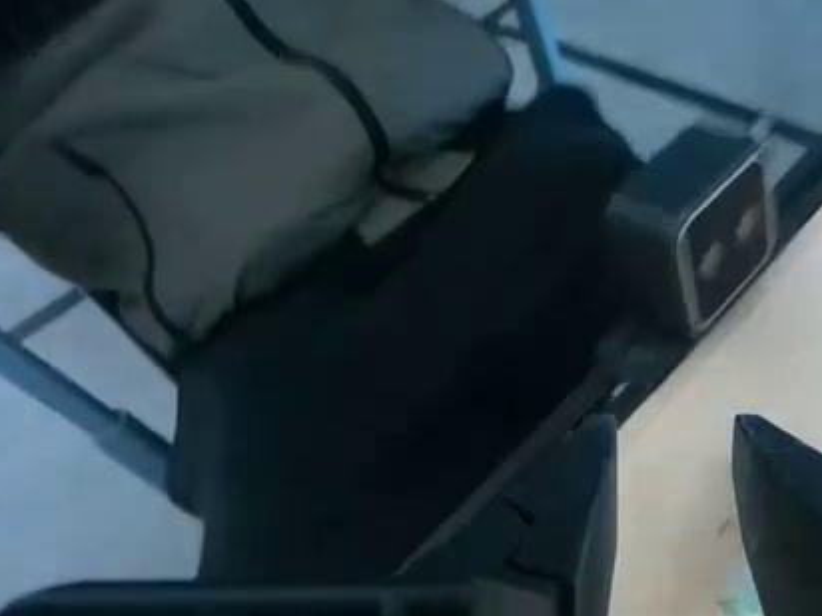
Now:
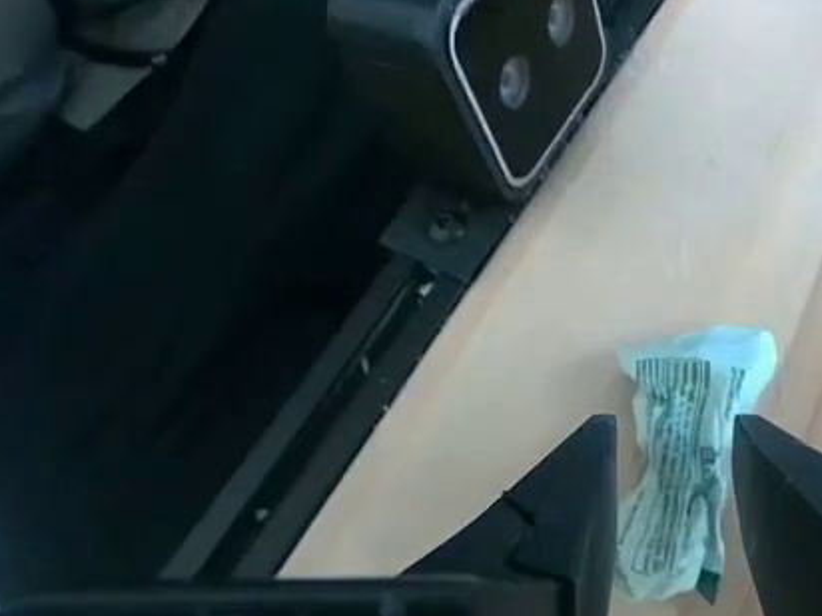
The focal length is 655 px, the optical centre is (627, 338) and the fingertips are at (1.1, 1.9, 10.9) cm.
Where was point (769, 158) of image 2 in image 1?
out of view
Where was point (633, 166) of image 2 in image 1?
[782, 328]
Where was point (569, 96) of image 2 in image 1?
[742, 274]
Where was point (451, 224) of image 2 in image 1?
[645, 350]
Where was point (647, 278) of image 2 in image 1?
[782, 408]
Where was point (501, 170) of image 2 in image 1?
[691, 318]
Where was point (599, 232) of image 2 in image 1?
[750, 371]
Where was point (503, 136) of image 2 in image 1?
[701, 297]
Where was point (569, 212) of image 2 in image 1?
[729, 354]
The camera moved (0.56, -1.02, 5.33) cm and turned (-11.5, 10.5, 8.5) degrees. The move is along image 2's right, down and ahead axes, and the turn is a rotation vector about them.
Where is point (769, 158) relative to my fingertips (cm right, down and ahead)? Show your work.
Same point in image 1: out of view, so can't triangulate
Depth by eye: about 15.2 cm
Right of the camera = (x - centre x) * depth / focal length = (769 - 627) * 15.2 / 655 = 3.3 cm
Down from the camera = (y - centre y) * depth / focal length = (158 - 338) * 15.2 / 655 = -4.2 cm
From the fingertips = (right, down, depth) - fingertips = (3.3, -4.2, 15.2) - (1.1, 1.9, 10.9) = (2.2, -6.1, 4.3) cm
Is that point where the fingertips would close? no
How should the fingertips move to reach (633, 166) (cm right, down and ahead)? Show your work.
Same point in image 1: (782, 328)
Lens distortion: small, but the shift is too small to rely on once the turn is undone
Depth by eye: about 15.4 cm
Right of the camera = (x - centre x) * depth / focal length = (633 - 627) * 15.4 / 655 = 0.1 cm
Down from the camera = (y - centre y) * depth / focal length = (166 - 338) * 15.4 / 655 = -4.0 cm
From the fingertips = (right, down, depth) - fingertips = (0.1, -4.0, 15.4) - (1.1, 1.9, 10.9) = (-1.0, -5.9, 4.5) cm
Is that point where the fingertips would close? no
